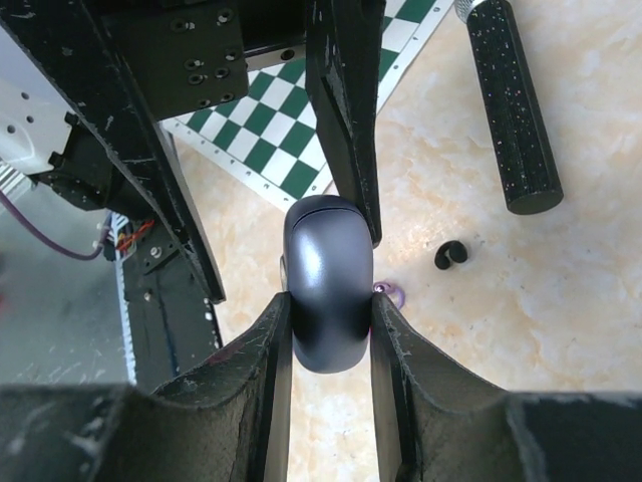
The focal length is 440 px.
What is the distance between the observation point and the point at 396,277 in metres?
0.36

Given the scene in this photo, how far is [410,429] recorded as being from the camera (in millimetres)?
61

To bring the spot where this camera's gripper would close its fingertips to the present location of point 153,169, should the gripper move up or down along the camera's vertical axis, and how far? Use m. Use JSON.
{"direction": "up", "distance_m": 0.042}

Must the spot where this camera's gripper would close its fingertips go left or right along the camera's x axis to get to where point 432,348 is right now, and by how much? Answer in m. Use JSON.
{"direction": "right", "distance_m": 0.019}

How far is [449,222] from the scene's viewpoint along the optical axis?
355mm

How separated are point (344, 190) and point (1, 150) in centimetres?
40.7

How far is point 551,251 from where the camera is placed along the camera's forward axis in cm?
30.4

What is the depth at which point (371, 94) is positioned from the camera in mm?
135

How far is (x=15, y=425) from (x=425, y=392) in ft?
0.18

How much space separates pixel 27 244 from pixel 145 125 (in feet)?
2.44

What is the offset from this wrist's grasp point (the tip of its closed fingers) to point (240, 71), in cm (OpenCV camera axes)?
(-3.5, -8.5, 1.6)

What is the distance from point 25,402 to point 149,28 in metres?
0.13

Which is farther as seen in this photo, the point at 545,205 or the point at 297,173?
the point at 297,173

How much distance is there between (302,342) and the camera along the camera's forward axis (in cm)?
14.0

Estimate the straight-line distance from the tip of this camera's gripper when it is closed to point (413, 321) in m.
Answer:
0.21

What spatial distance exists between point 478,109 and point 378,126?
0.322 ft

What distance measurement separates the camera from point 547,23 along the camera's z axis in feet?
1.20

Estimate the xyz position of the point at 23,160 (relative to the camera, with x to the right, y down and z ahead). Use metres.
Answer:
(-0.283, -0.077, 0.429)

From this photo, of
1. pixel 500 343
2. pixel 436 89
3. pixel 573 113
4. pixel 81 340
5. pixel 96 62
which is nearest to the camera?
pixel 96 62

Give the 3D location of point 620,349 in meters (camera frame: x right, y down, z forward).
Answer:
(0.191, 0.070, 0.263)

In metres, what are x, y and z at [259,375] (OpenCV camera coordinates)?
(-0.011, 0.025, 0.082)

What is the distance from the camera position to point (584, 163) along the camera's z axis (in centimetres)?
31.2

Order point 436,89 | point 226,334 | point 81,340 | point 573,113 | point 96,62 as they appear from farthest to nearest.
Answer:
point 81,340 > point 226,334 > point 436,89 > point 573,113 > point 96,62

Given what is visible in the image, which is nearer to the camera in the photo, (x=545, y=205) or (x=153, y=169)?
(x=153, y=169)

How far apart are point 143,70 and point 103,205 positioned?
0.41 meters

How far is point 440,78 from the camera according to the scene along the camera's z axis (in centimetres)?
40.8

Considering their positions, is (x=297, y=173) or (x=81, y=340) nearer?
(x=297, y=173)
